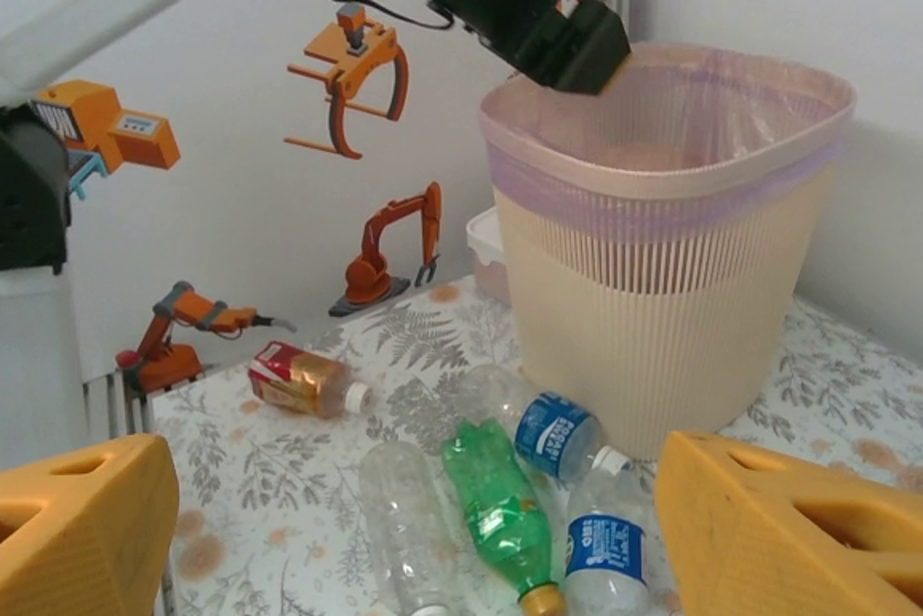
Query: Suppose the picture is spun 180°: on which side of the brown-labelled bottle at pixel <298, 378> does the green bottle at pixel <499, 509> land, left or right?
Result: Left.
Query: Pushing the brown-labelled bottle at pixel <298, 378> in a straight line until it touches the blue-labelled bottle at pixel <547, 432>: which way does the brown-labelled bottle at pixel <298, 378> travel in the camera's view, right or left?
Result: Right.
